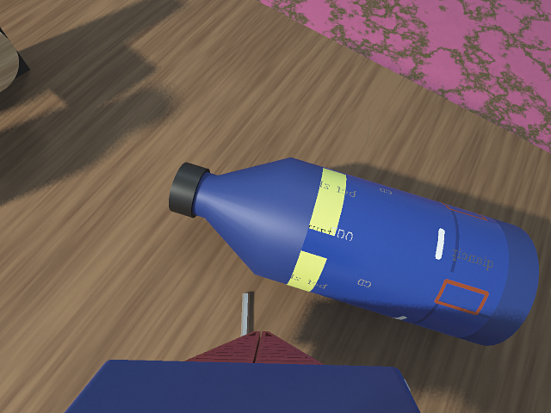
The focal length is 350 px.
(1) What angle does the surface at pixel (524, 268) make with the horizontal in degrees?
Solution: 3°
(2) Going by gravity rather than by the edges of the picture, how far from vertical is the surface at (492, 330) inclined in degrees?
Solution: 27°
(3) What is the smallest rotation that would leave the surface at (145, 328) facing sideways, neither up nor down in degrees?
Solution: 90°
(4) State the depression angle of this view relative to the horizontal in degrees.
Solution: 66°
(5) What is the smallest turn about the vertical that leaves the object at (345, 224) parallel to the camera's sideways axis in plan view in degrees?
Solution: 16°
